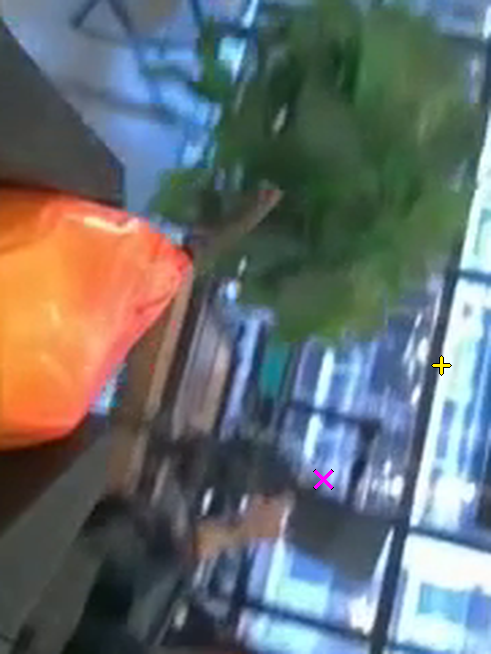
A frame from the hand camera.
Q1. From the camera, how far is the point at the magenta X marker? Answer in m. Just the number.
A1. 3.32

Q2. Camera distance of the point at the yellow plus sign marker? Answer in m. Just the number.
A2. 4.31

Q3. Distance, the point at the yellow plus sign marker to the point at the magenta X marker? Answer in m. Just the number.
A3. 1.24

